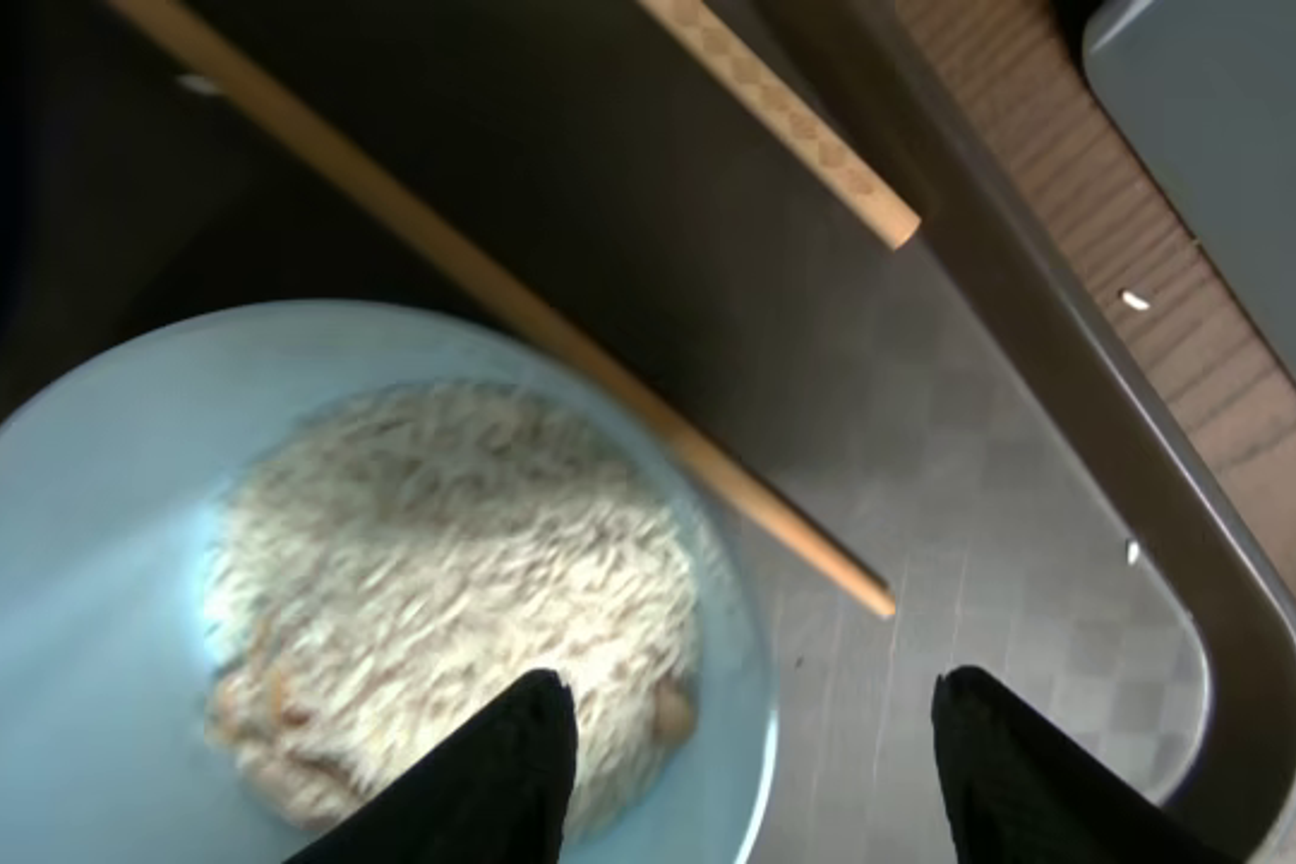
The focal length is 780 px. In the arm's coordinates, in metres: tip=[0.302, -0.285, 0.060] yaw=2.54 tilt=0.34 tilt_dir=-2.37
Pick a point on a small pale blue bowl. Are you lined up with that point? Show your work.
Small pale blue bowl: at (109, 466)
Spot straight below the gripper: (724, 599)
Offset right in the picture ~ -0.091 m
Offset up in the picture ~ 0.025 m
Picture right, in the arm's axes = (cos(yaw), sin(yaw)) = (cos(2.54), sin(2.54)) = (-0.824, 0.566)
Picture up, in the arm's axes = (-sin(yaw), cos(yaw)) = (-0.566, -0.824)
Move = offset right * picture right + offset up * picture up = -0.091 * (-0.824, 0.566) + 0.025 * (-0.566, -0.824) = (0.061, -0.072) m
New position = tip + move = (0.302, -0.285) + (0.061, -0.072) = (0.363, -0.357) m
Length of the move = sqrt(0.061**2 + (-0.072)**2) = 0.094 m
Lined up (within 0.02 m)? 0.094 >= 0.02, so no
